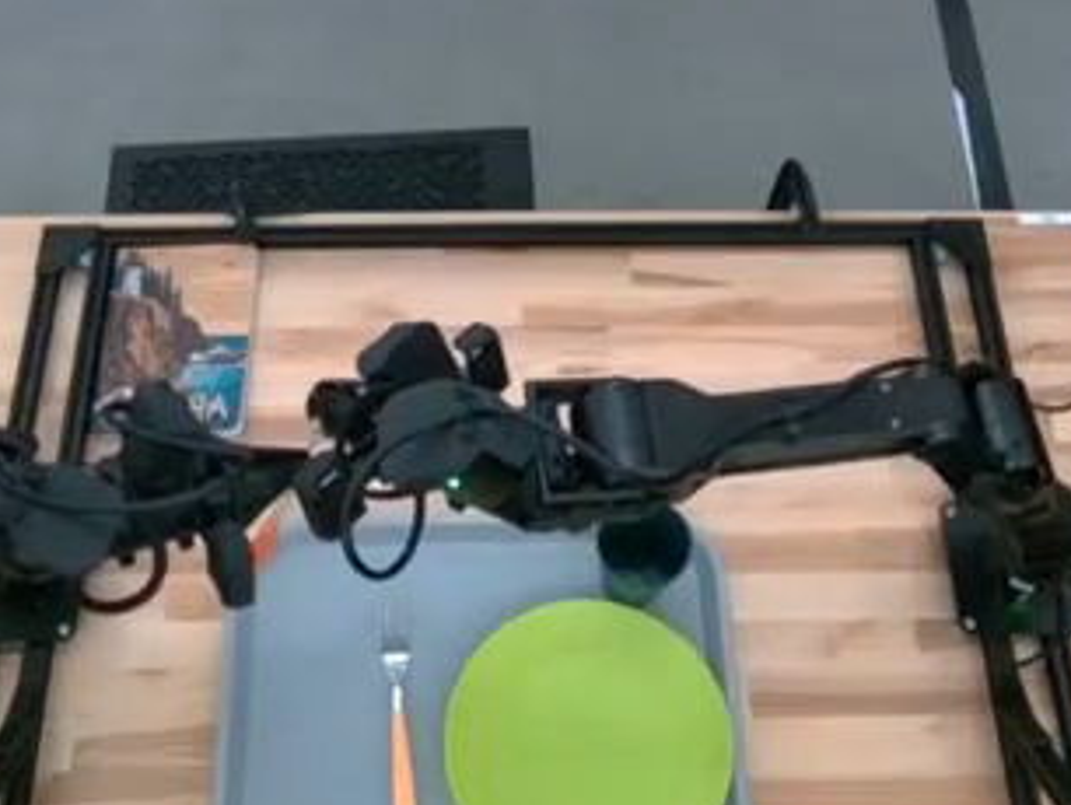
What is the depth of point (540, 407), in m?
0.64
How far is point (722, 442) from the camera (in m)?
0.64
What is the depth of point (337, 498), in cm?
69.2
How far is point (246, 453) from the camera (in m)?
0.79
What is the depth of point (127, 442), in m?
0.73
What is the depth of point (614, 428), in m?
0.63
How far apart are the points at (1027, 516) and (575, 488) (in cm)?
36.8
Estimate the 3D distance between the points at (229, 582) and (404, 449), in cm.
18.0
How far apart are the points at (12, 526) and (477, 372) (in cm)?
30.5
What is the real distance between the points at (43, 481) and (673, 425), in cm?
36.4
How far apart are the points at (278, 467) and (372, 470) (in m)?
0.11
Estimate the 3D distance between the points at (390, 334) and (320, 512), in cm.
11.8
